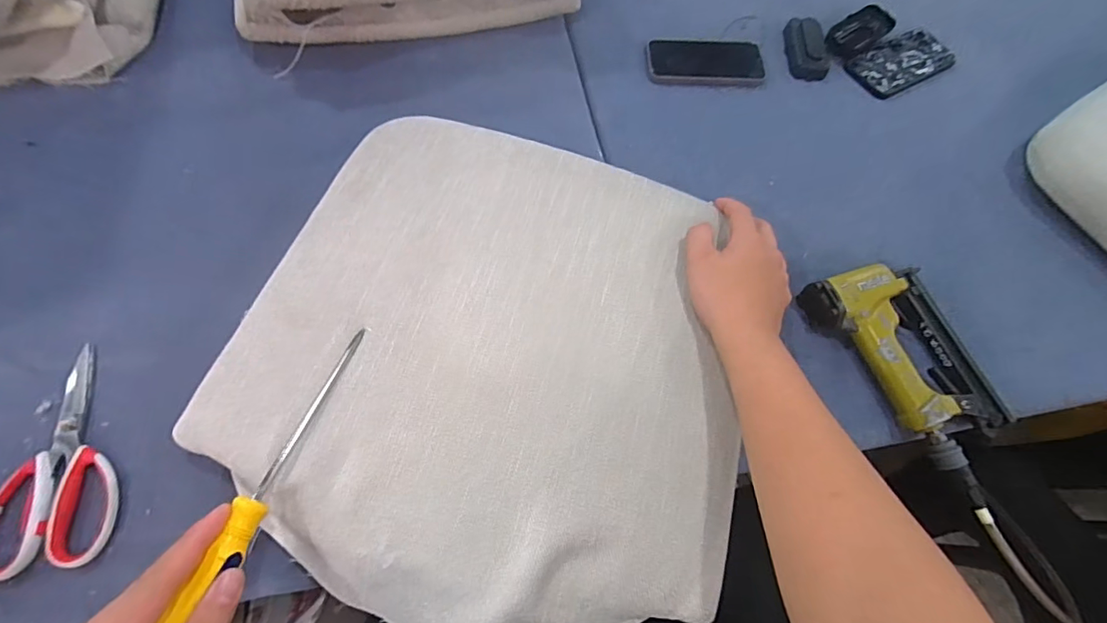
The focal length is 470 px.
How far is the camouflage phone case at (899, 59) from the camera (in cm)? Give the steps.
Opposite edges: (858, 83), (940, 42)
Physical size across the view ≈ 13.4 cm
Apparent size = √((940 - 858)² + (83 - 42)²) = 92 px
Depth = focal length × physical size / apparent size = 470 × 13.4 / 92 = 68.5 cm
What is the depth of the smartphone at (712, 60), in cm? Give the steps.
Opposite edges: (646, 60), (763, 64)
Physical size across the view ≈ 16.6 cm
Apparent size = √((763 - 646)² + (64 - 60)²) = 117 px
Depth = focal length × physical size / apparent size = 470 × 16.6 / 117 = 66.7 cm
